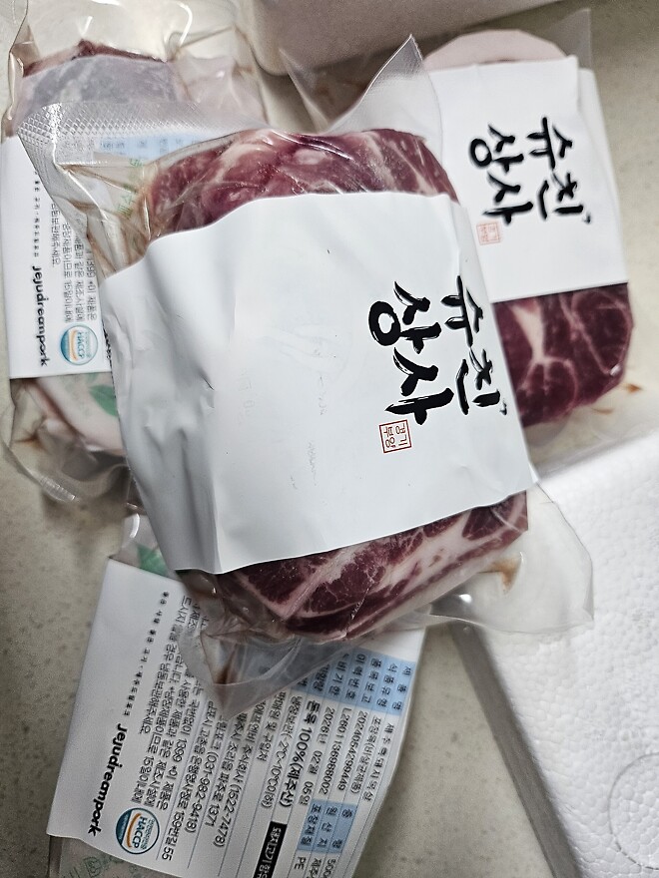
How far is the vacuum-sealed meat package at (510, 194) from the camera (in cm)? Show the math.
Edge pixels: (467, 34), (533, 451)
True span ≈ 19.2 cm
Span in the image = √((533 - 467)² + (451 - 34)²) = 422 px
Focal length ≈ 610 px
Distance = focal length × true span / span in the image = 610 × 19.2 / 422 = 27.8 cm
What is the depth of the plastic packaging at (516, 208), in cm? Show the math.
Edge pixels: (452, 40), (548, 477)
True span ≈ 20.3 cm
Span in the image = √((548 - 452)² + (477 - 40)²) = 447 px
Distance = focal length × true span / span in the image = 610 × 20.3 / 447 = 27.7 cm
